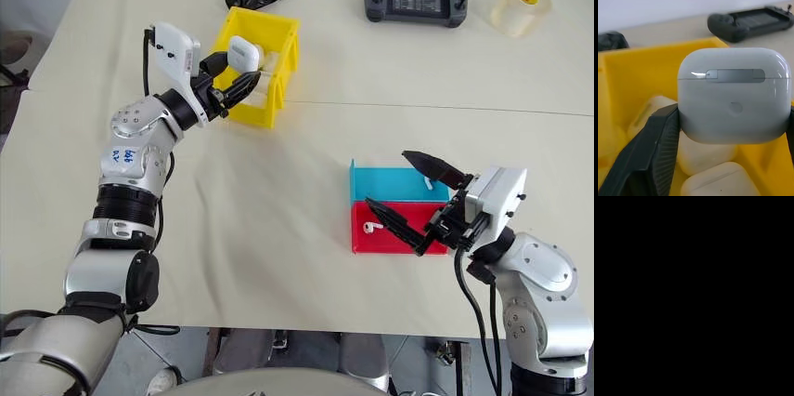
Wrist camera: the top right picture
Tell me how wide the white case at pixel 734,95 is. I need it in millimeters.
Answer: 51 mm
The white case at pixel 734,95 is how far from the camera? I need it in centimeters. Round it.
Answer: It's about 9 cm away.
